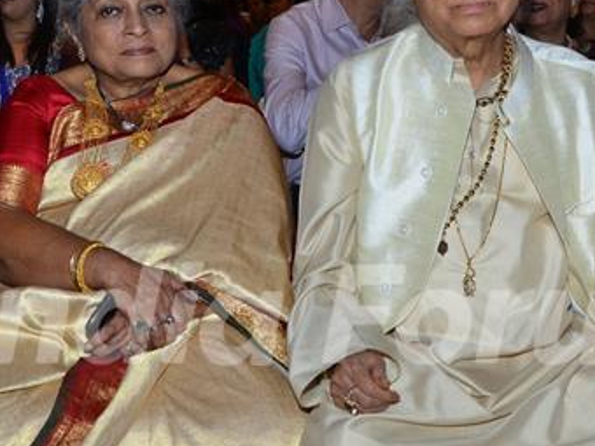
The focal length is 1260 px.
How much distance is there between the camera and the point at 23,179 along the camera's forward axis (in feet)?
9.93

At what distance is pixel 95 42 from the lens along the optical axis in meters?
3.15

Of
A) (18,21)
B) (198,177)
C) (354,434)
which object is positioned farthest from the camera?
(18,21)

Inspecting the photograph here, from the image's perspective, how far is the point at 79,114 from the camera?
10.3 feet

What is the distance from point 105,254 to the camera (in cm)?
282

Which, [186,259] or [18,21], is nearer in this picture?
[186,259]

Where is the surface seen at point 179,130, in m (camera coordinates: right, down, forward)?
(-0.29, -0.23, 3.10)

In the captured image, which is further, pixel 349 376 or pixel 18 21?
pixel 18 21

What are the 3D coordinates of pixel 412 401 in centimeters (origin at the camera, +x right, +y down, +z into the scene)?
(24, 37, 261)

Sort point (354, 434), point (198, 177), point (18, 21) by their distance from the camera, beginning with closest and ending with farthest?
point (354, 434)
point (198, 177)
point (18, 21)

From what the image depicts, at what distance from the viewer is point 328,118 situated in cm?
287

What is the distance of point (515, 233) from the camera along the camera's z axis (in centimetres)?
282

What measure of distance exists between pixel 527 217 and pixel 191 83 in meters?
0.95

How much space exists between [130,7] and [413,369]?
116 cm

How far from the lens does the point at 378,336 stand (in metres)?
2.68

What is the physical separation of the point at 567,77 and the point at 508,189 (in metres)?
0.30

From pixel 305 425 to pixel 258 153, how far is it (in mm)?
749

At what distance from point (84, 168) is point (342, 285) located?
73cm

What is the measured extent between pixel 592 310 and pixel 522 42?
65cm

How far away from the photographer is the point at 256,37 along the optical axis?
17.2 feet

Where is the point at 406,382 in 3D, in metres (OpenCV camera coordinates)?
(0.23, 0.33, 2.65)

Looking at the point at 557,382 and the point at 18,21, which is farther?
the point at 18,21

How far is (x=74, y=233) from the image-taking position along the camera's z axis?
296 cm
